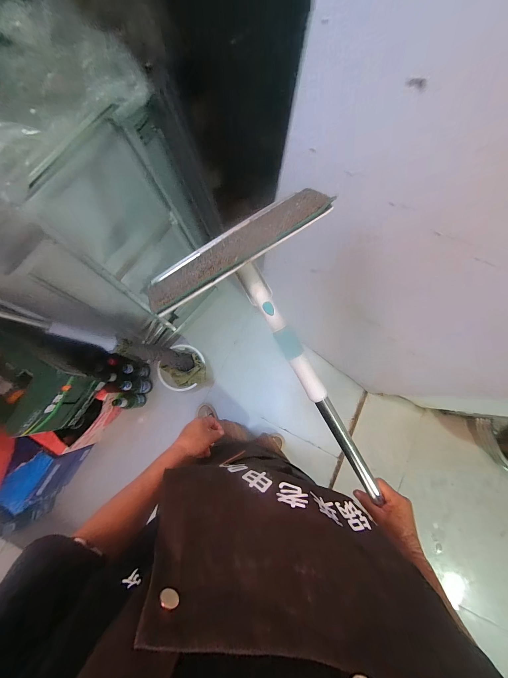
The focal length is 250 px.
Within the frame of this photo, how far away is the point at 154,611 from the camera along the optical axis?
0.462 ft

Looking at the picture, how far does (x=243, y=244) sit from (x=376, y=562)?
37.9 centimetres

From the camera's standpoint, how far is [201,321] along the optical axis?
1.363 m

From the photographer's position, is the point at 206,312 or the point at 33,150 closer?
the point at 33,150

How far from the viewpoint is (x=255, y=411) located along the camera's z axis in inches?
54.29

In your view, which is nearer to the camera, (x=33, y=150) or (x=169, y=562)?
(x=169, y=562)

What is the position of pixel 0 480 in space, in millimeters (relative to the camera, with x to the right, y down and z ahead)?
(-1089, 607, 1086)

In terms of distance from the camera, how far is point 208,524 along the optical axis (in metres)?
0.203

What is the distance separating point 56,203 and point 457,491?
1913mm

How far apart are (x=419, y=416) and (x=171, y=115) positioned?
1.667 m

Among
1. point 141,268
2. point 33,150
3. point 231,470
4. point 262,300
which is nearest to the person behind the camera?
point 231,470

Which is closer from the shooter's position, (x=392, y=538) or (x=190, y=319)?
(x=392, y=538)

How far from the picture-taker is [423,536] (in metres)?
1.161

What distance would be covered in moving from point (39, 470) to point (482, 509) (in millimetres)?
1953

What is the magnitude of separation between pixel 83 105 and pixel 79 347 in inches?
34.03

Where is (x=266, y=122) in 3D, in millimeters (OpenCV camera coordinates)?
(45, -786, 918)

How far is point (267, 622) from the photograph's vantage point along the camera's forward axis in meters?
0.141

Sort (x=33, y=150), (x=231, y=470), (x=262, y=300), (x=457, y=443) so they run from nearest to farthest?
(x=231, y=470), (x=262, y=300), (x=33, y=150), (x=457, y=443)

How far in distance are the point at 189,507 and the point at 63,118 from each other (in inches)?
34.61

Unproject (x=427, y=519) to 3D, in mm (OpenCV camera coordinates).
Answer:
(812, 841, 1184)

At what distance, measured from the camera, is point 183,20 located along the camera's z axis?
78.5 centimetres

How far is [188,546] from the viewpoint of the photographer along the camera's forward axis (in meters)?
0.182

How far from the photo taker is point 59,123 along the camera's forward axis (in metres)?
0.609
